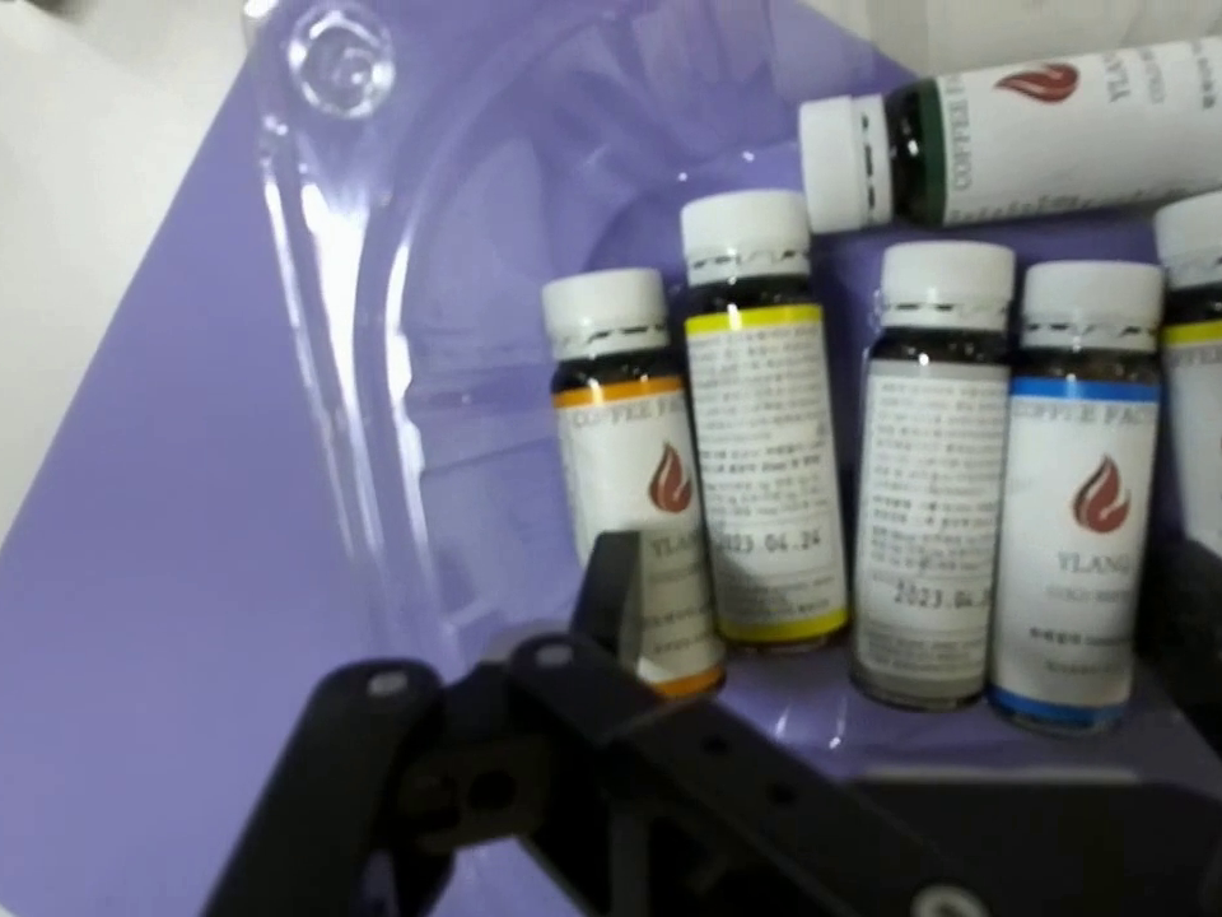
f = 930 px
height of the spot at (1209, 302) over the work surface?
Its height is 2.5 cm.
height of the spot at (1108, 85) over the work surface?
It's 2.4 cm up.
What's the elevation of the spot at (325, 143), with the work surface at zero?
Its height is 0.0 cm.
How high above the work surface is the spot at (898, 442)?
Its height is 2.1 cm.
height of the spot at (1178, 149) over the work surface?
Its height is 2.4 cm.
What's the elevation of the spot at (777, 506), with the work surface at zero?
It's 2.2 cm up.
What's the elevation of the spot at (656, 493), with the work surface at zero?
Its height is 2.4 cm.
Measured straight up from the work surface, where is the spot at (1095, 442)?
It's 2.6 cm up.
